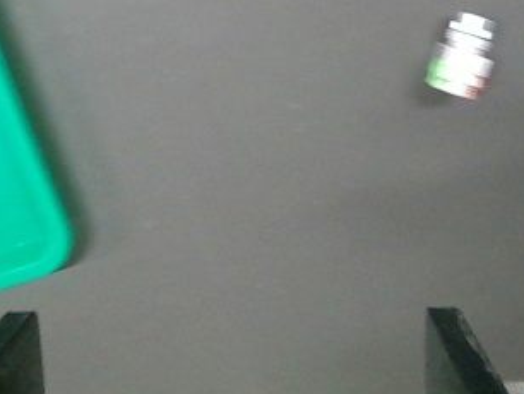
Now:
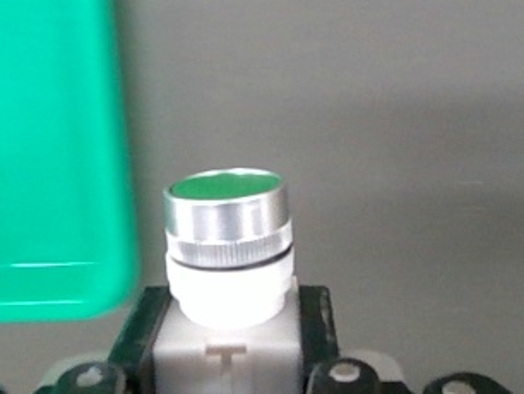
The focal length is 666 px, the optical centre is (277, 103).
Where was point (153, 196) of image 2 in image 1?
[79, 176]
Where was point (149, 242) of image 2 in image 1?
[84, 210]
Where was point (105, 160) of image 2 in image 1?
[26, 155]
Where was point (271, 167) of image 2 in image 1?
[149, 132]
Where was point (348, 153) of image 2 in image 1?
[200, 107]
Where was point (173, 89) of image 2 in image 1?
[65, 95]
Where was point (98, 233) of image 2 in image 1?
[43, 213]
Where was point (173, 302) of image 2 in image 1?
moved
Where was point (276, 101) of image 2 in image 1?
[138, 84]
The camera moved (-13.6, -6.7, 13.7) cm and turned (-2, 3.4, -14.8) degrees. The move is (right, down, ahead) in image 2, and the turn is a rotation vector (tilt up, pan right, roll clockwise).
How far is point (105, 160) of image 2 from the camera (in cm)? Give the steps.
In image 1: (26, 155)
Lens distortion: small
With the camera's turn undone = (26, 155) rotated by (2, -3.4, 14.8) degrees = (-22, 60)
Shift in x = -22 - 105 = -127 px
Pixels from centre = -22 - 277 = -299 px
Depth = (focal length * move right - pixels from centre * move ahead) / shift = (666 * (-13.6) - (-299) * 13.7) / (-127) = (-9057.6 - (-4096.3)) / (-127) = -4961.3 / (-127) = 39.1 cm
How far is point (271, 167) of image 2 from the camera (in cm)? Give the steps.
In image 1: (149, 132)
Lens distortion: small
With the camera's turn undone = (149, 132) rotated by (2, -3.4, 14.8) degrees = (108, 70)
Shift in x = 108 - 271 = -163 px
Pixels from centre = 108 - 277 = -169 px
Depth = (focal length * move right - pixels from centre * move ahead) / shift = (666 * (-13.6) - (-169) * 13.7) / (-163) = (-9057.6 - (-2315.3)) / (-163) = -6742.3 / (-163) = 41.4 cm
